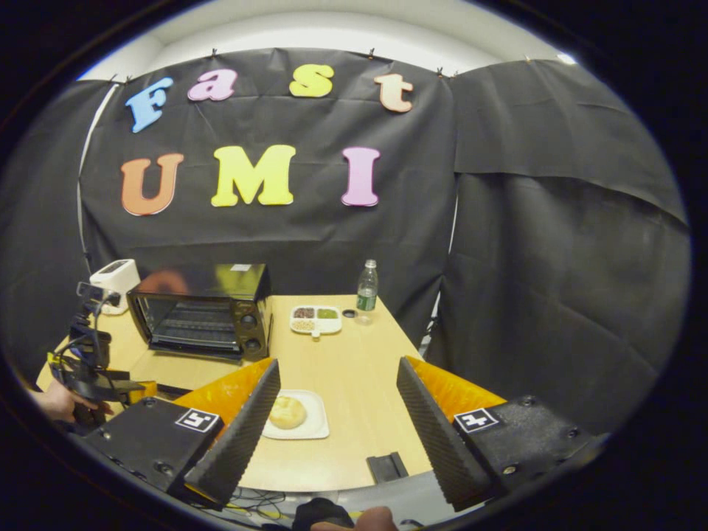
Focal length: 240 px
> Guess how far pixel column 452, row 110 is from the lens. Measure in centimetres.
about 97.1 cm
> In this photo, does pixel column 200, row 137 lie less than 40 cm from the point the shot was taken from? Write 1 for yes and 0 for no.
0
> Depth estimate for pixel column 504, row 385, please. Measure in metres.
about 0.663 m
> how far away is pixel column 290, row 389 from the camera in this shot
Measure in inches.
about 17.3 in
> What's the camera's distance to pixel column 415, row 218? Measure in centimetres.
about 108.1 cm
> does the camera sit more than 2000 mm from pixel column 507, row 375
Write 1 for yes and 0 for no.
0
